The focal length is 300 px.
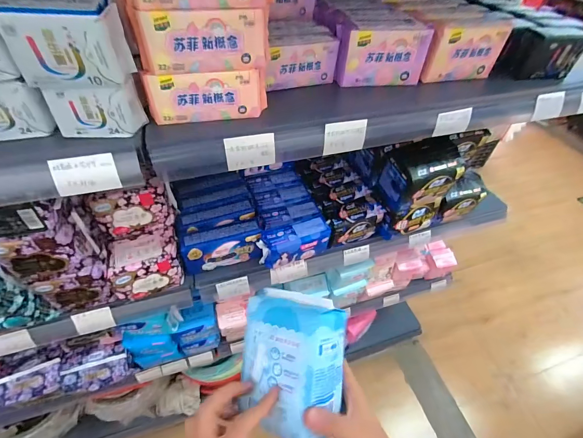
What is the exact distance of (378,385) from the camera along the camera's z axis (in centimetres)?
141.6

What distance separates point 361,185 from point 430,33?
0.345 meters

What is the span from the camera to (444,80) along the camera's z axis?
1.867 ft

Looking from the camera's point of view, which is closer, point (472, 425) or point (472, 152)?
point (472, 152)

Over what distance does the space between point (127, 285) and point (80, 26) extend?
17.25 inches

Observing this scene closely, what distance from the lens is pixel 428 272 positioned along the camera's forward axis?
1.058 metres

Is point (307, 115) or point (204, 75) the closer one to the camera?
point (204, 75)

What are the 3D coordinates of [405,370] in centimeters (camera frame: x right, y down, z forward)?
(54.8, 72.8, 143.3)

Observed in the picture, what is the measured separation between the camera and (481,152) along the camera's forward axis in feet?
7.452

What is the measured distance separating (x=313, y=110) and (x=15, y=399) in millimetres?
928

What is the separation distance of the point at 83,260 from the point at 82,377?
0.406 metres

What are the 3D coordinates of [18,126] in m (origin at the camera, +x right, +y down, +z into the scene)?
(-0.339, -0.114, 0.368)

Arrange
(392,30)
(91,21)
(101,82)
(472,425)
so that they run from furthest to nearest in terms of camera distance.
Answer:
1. (472,425)
2. (392,30)
3. (101,82)
4. (91,21)

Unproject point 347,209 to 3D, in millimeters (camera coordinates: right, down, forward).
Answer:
(132, -22, 694)

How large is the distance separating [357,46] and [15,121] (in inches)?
19.42

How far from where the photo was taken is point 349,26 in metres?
0.480

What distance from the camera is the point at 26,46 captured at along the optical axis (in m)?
0.296

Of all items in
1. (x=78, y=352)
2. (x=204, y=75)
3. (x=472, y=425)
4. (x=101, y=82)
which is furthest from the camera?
(x=472, y=425)

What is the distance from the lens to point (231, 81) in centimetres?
40.0

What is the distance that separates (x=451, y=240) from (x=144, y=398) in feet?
6.294

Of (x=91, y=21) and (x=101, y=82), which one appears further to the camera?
(x=101, y=82)

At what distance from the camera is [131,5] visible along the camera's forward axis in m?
0.337

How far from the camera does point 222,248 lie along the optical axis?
2.049 ft
